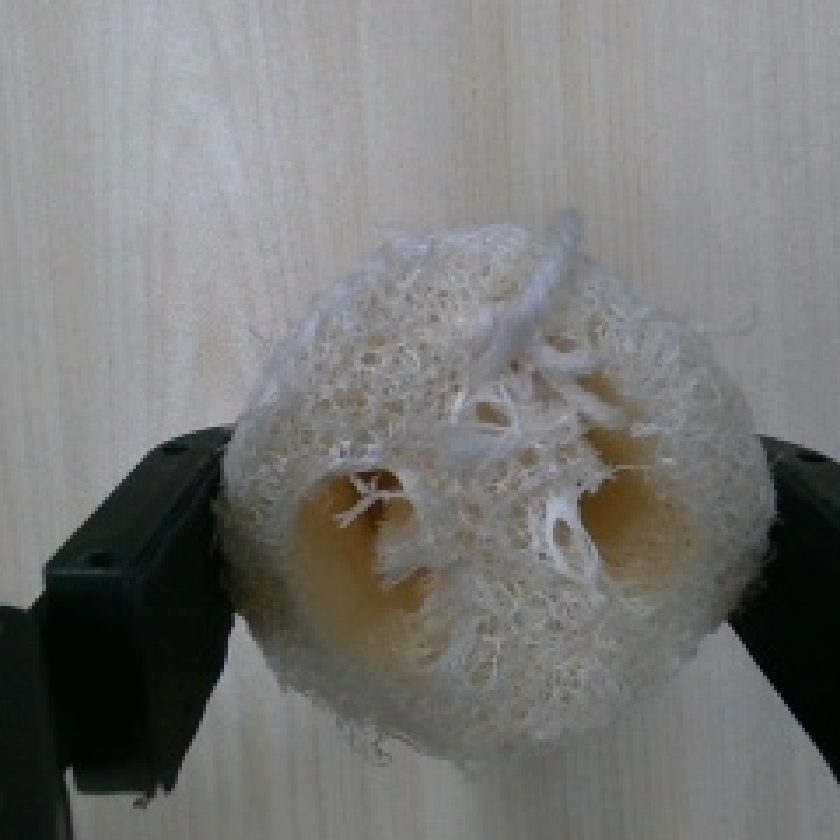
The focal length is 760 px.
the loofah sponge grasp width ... 4.9 cm
